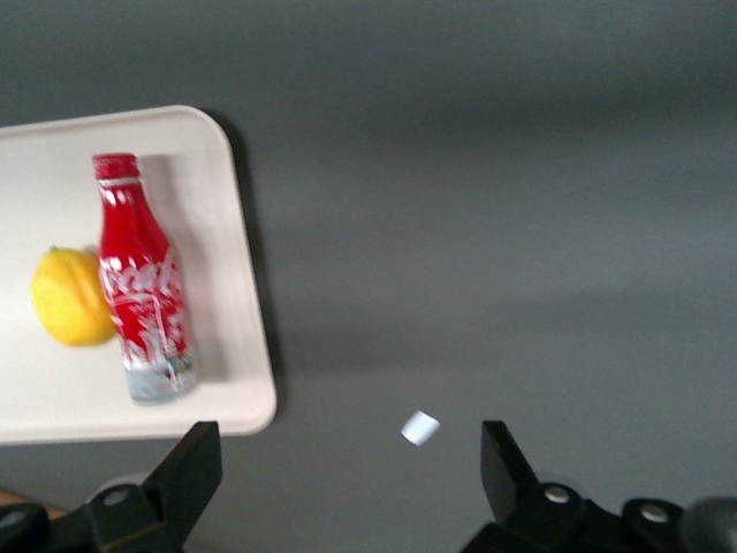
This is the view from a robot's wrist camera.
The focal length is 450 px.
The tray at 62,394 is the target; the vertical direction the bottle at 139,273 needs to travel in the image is down.
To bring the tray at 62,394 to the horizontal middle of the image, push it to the right.
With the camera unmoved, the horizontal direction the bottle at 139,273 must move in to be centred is right.
